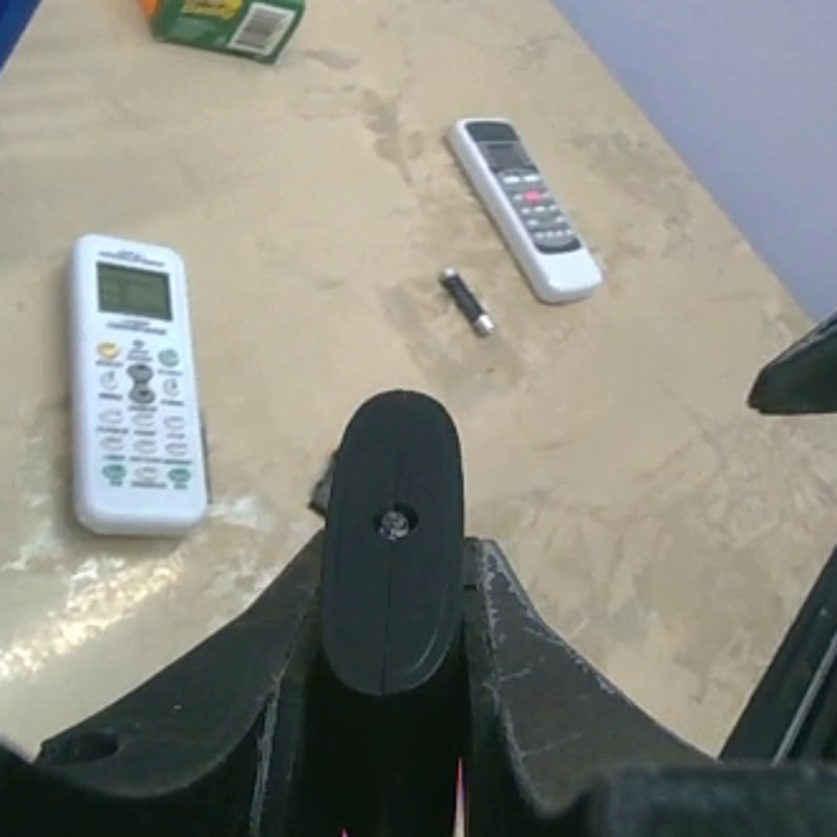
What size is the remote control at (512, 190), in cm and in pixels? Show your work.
True size ≈ 13.6 cm
Edges: (468, 119), (579, 299)
Apparent size = √((579 − 468)² + (299 − 119)²) = 211 px
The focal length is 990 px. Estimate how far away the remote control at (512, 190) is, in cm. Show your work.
Distance = focal length × true size ÷ apparent size = 990 × 13.6 ÷ 211 = 63.8 cm
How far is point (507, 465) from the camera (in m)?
0.516
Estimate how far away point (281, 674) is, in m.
0.089
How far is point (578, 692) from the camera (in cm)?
8.6
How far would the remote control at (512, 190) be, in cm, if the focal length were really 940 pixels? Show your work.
Distance = focal length × true size ÷ apparent size = 940 × 13.6 ÷ 211 = 60.6 cm
